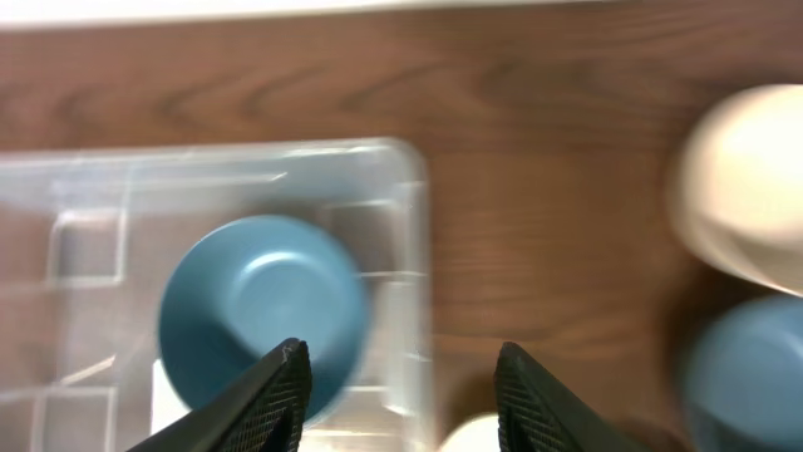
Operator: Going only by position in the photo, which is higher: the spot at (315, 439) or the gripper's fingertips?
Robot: The gripper's fingertips.
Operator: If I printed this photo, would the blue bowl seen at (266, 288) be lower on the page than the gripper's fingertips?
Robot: No.
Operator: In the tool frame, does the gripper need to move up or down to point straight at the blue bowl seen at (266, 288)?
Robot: Down.
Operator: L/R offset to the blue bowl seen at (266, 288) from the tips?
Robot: Left: 11.7 cm.
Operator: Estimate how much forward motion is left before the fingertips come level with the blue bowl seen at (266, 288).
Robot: Roughly 22.9 cm.
